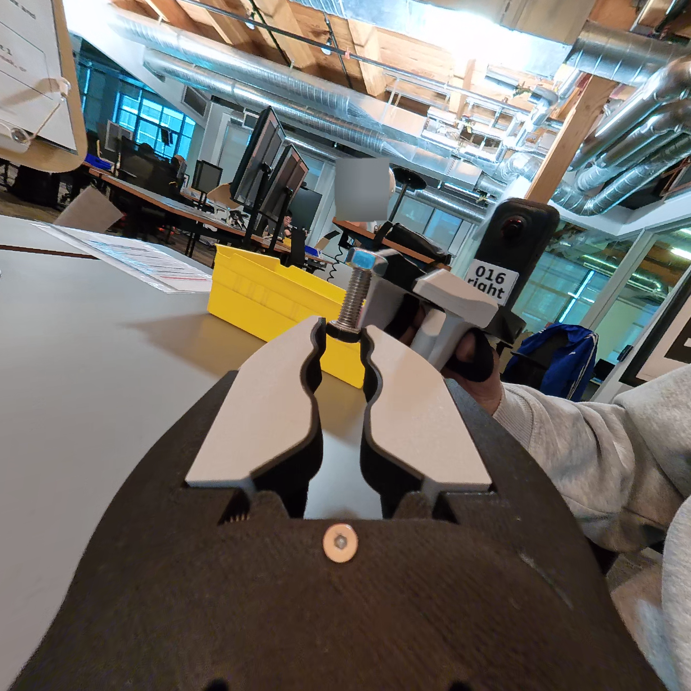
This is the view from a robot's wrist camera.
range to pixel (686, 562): 18.6 centimeters.
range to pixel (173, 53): 498.9 centimeters.
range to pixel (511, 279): 23.0 centimeters.
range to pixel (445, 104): 416.4 centimeters.
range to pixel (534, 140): 353.0 centimeters.
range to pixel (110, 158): 344.8 centimeters.
